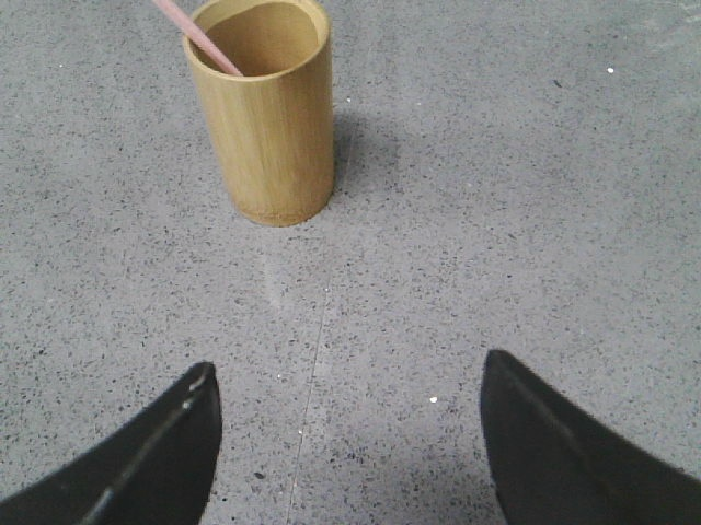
Is it the case that the pale pink chopstick seen at (198, 37) is closer to the camera than the spot at (486, 205)?
A. No
B. Yes
B

what is distance of the yellow-brown bamboo cup seen at (268, 114) to the camera
A. 194 mm
B. 294 mm
B

I'd like the distance from the camera to the spot at (148, 112).
A. 443 mm
B. 1216 mm
C. 734 mm
D. 2014 mm
A

How far are the spot at (486, 205) and the pale pink chopstick seen at (198, 37) from each other?
A. 136 mm
B. 369 mm
C. 224 mm
D. 610 mm
C

Report the depth value at the spot at (606, 363).
A. 1394 mm
B. 676 mm
C. 2874 mm
D. 328 mm
D

